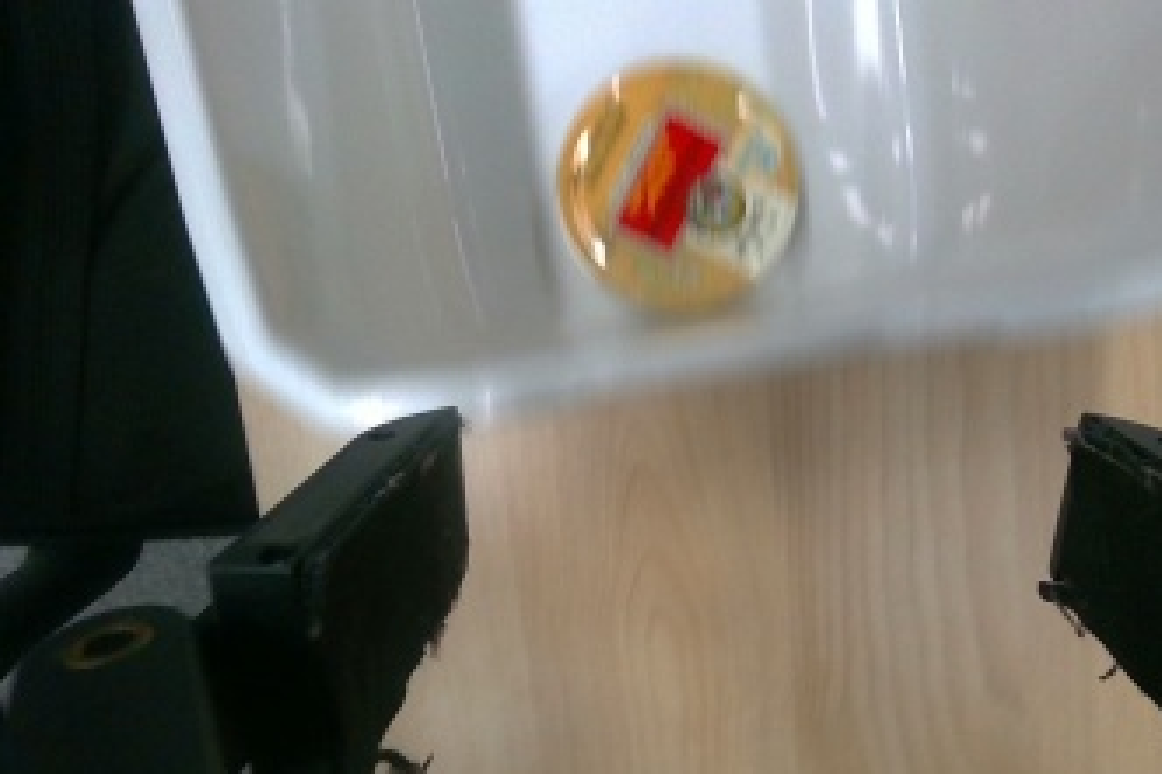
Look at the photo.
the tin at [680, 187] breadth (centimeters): 7.2
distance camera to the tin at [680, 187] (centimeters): 22.6
